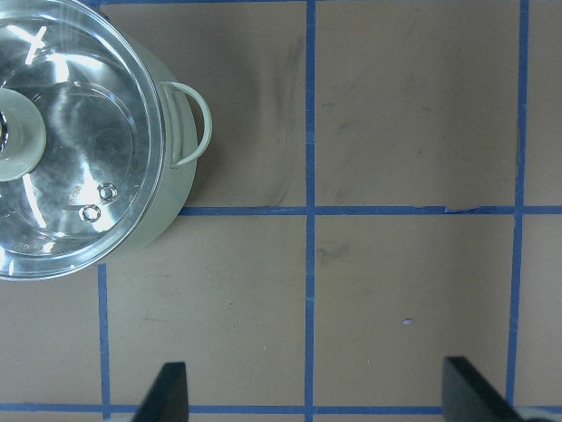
Point (409, 68) has a depth from the camera of 46.4 centimeters.
From point (88, 159) to point (0, 103) it is 11.1 centimeters.
Point (179, 42) is at a depth of 46.8 centimeters.
